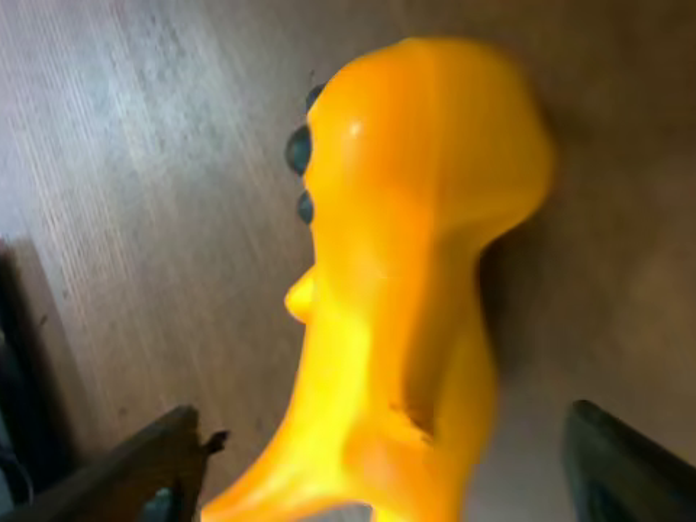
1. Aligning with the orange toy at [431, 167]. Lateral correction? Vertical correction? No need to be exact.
Right: 1 cm; up: 4 cm
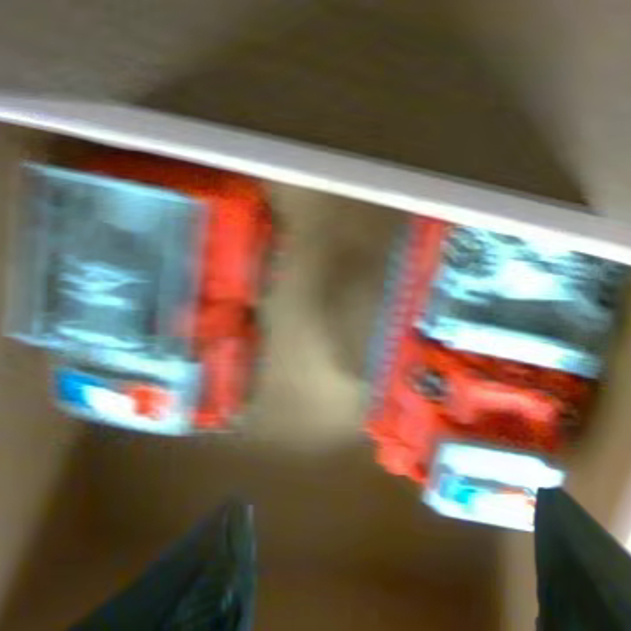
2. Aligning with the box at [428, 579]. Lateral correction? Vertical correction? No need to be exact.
Right: 2 cm; down: 16 cm
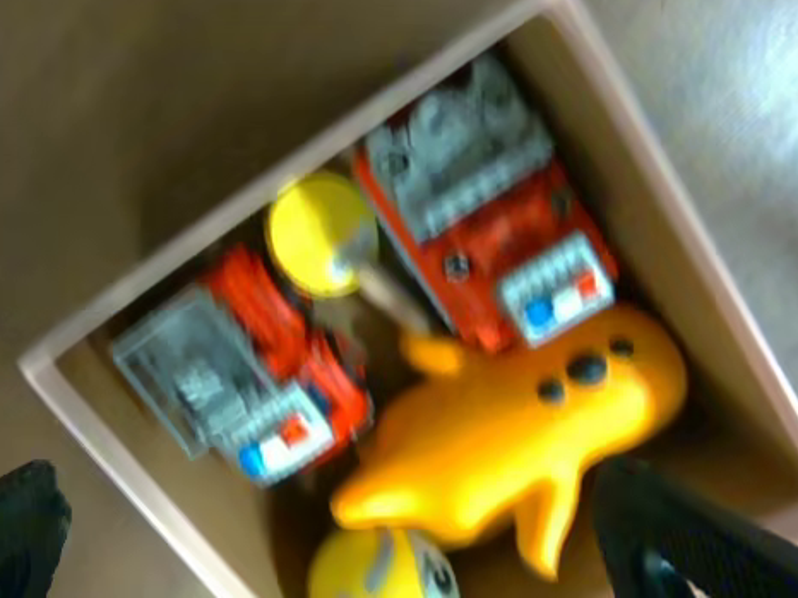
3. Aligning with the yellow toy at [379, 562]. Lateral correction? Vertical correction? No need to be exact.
Right: 2 cm; down: 11 cm
